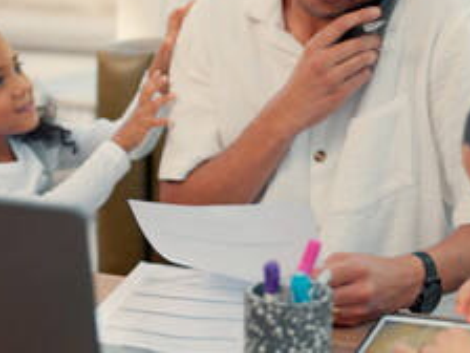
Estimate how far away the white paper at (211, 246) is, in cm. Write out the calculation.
Edge pixels: (140, 230), (318, 236)
True span across the view ≈ 21.4 cm
Span in the image = √((318 - 140)² + (236 - 230)²) = 178 px
Focal length ≈ 1090 px
Depth = focal length × true span / span in the image = 1090 × 21.4 / 178 = 131.0 cm
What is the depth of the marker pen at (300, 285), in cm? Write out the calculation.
Edge pixels: (299, 271), (299, 303)
True span across the view ≈ 2.8 cm
Span in the image = 303 - 271 = 32 px
Depth = focal length × true span / span in the image = 1090 × 2.8 / 32 = 95.4 cm
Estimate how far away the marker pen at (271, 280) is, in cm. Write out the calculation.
Edge pixels: (272, 260), (272, 296)
True span across the view ≈ 3.3 cm
Span in the image = 296 - 260 = 36 px
Depth = focal length × true span / span in the image = 1090 × 3.3 / 36 = 99.9 cm
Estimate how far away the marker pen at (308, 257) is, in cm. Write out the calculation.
Edge pixels: (315, 239), (303, 273)
True span across the view ≈ 3.5 cm
Span in the image = √((315 - 303)² + (273 - 239)²) = 36 px
Depth = focal length × true span / span in the image = 1090 × 3.5 / 36 = 106.0 cm
